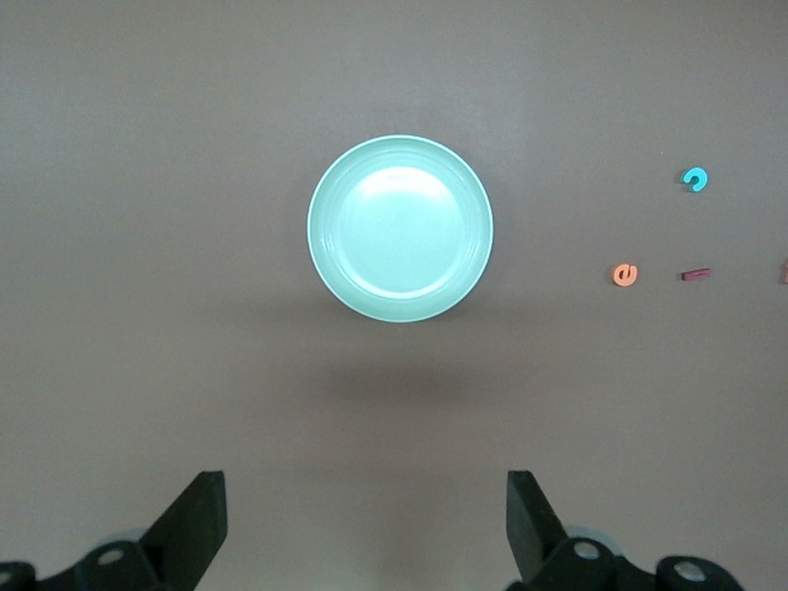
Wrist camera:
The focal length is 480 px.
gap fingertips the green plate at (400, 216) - 15 inches
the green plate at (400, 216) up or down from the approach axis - up
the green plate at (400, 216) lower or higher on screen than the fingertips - higher
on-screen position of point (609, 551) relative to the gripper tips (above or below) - below
